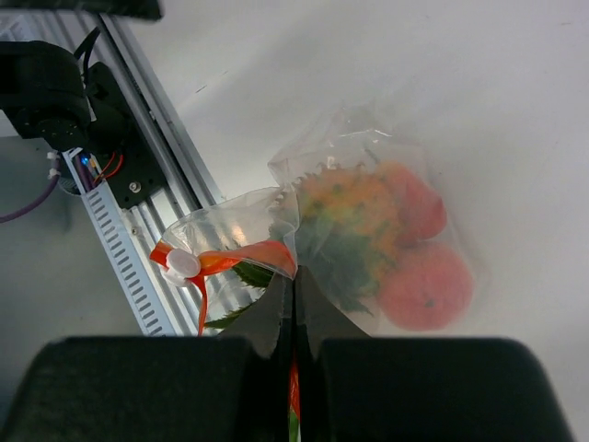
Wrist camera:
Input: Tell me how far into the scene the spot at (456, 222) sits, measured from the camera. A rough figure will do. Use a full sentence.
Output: The spot at (456, 222) has a depth from the camera of 361 millimetres.
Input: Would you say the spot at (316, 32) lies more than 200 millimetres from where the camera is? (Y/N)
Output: Y
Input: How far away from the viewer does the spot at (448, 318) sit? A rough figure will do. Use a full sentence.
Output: The camera depth at the spot at (448, 318) is 357 millimetres.
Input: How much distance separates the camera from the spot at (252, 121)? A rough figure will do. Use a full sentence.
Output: The range from the camera to the spot at (252, 121) is 424 millimetres.
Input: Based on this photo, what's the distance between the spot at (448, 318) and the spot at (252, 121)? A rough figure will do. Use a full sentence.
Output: The estimated distance from the spot at (252, 121) to the spot at (448, 318) is 303 millimetres.
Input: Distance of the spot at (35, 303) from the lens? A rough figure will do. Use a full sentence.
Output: The depth of the spot at (35, 303) is 480 millimetres.
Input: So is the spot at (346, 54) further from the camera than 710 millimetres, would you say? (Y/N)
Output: N
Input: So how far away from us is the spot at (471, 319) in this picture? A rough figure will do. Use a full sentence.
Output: In camera coordinates, the spot at (471, 319) has a depth of 351 millimetres.
